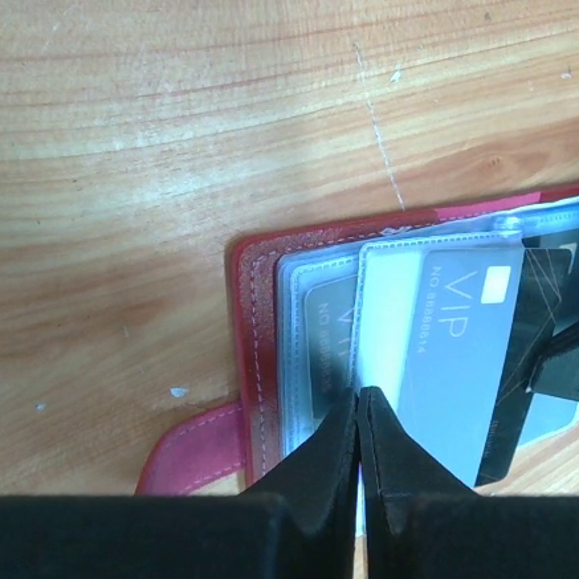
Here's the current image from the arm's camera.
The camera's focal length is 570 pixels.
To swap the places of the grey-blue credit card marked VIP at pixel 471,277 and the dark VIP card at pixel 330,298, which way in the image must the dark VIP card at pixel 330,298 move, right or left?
right
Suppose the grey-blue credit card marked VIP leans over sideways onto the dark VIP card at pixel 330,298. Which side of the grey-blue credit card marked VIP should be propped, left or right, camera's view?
left
